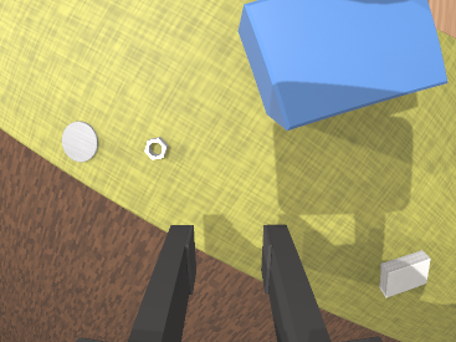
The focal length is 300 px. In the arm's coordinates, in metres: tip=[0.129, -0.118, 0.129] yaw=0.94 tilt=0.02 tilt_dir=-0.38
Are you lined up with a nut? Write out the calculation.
Nut: pixel (152, 153)
Where the gripper would land: (228, 214)
Gap right in the picture: about -0.038 m
Gap up in the picture: about 0.033 m
Picture right, in the arm's axes = (cos(yaw), sin(yaw)) = (cos(0.94), sin(0.94)) = (0.590, 0.808)
Picture up, in the arm's axes = (-sin(yaw), cos(yaw)) = (-0.808, 0.590)
Move = gap right * picture right + gap up * picture up = -0.038 * (0.590, 0.808) + 0.033 * (-0.808, 0.590) = (-0.049, -0.011) m
Target = tip + move = (0.129, -0.118) + (-0.049, -0.011) = (0.080, -0.129) m
Distance to move = sqrt((-0.049)^2 + (-0.011)^2) = 0.050 m
Lined up (within 0.02 m)? 0.050 >= 0.02, so no
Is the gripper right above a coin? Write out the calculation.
Coin: pixel (80, 141)
Where the gripper would land: (228, 214)
Gap right in the picture: about -0.077 m
Gap up in the picture: about 0.041 m
Picture right, in the arm's axes = (cos(yaw), sin(yaw)) = (cos(0.94), sin(0.94)) = (0.590, 0.808)
Picture up, in the arm's axes = (-sin(yaw), cos(yaw)) = (-0.808, 0.590)
Move = gap right * picture right + gap up * picture up = -0.077 * (0.590, 0.808) + 0.041 * (-0.808, 0.590) = (-0.079, -0.038) m
Target = tip + move = (0.129, -0.118) + (-0.079, -0.038) = (0.050, -0.156) m
Distance to move = sqrt((-0.079)^2 + (-0.038)^2) = 0.088 m
Lined up (within 0.02 m)? 0.088 >= 0.02, so no
